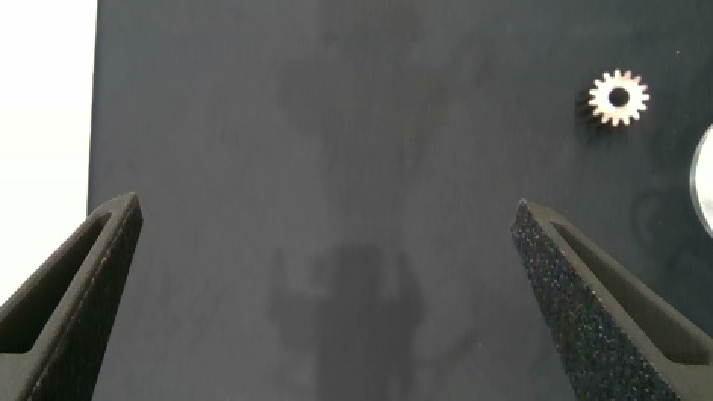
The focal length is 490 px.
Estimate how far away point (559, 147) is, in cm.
39.9
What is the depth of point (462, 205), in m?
0.410
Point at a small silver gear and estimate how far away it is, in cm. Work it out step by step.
Position in the image: (621, 97)
Edge pixels: (592, 98), (648, 98)
Apparent span = 648 - 592 = 56 px
Actual span ≈ 4.0 cm
Depth = focal length · actual span / apparent span = 490 · 4.0 / 56 = 35.0 cm
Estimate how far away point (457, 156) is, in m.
0.410
